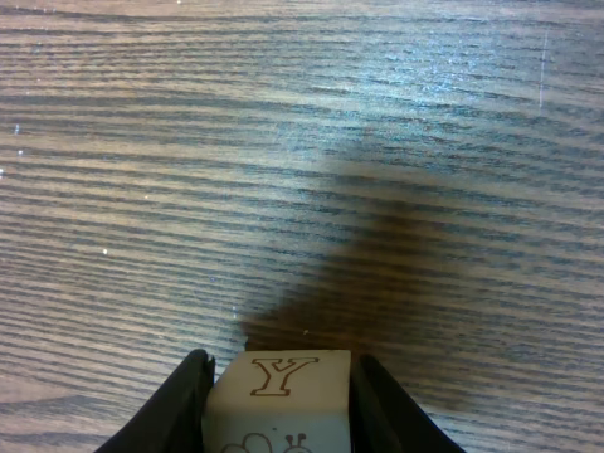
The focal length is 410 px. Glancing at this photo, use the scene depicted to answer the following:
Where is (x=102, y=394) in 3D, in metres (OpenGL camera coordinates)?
(-0.061, -0.052, -0.124)

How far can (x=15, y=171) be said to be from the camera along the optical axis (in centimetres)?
12.2

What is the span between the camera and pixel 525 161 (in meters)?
0.096

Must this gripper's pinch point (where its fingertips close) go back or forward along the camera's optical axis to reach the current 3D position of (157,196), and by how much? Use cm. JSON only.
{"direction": "forward", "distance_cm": 1.9}

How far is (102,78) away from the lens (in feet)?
0.373

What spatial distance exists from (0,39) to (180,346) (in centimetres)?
10.6

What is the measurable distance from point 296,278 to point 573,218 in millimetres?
68

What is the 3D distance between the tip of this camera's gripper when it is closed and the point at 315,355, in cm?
0.7

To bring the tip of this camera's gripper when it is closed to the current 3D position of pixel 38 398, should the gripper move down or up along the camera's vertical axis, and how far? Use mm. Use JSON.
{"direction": "down", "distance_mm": 21}

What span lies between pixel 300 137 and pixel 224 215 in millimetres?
29

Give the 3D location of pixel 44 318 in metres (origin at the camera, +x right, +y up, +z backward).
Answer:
(-0.080, -0.029, -0.125)

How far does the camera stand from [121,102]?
4.46 inches

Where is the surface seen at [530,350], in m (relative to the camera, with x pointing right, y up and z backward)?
(0.056, -0.030, -0.100)

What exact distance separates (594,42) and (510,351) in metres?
0.074

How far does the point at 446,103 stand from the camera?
9.8 cm

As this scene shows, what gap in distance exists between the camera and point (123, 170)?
0.378 ft

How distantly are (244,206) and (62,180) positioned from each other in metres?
0.057

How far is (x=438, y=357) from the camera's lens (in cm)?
10.4

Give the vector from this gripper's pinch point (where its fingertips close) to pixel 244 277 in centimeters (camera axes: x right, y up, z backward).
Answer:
(-1.4, 2.1, -1.7)

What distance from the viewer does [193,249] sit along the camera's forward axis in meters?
0.114

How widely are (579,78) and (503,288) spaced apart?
51mm

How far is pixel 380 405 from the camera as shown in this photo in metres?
0.070
